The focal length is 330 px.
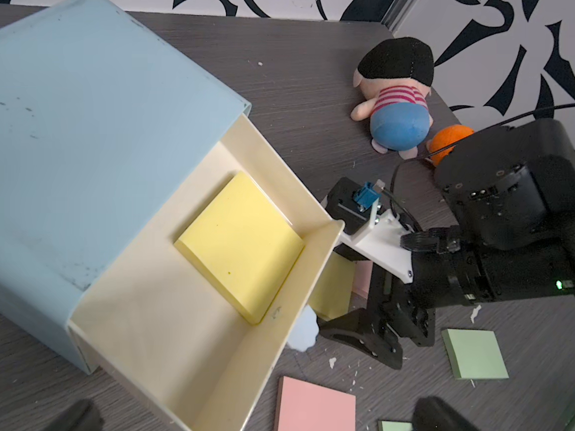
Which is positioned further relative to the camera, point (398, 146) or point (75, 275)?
point (398, 146)

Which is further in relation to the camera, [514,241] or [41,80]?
[514,241]

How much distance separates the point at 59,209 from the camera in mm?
138

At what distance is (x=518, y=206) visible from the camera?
21.9cm

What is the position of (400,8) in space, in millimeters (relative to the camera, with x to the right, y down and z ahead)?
(262, -460, 847)

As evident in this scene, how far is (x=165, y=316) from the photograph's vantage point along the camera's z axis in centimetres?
19.3

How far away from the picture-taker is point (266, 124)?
479 mm

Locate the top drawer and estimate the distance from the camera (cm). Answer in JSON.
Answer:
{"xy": [282, 314], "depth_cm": 21.3}

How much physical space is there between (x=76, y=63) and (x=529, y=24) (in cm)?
80.2

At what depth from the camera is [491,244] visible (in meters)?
0.246

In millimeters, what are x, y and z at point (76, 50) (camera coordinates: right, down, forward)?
(-122, -89, 184)

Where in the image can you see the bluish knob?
(303,338)

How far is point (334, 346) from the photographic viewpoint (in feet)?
1.160

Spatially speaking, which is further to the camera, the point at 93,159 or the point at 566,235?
the point at 566,235

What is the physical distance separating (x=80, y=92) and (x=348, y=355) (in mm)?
324

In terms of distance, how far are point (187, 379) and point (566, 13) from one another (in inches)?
32.44

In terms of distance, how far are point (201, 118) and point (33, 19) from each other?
0.109 metres

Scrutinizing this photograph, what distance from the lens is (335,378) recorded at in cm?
33.7

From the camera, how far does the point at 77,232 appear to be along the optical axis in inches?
5.40
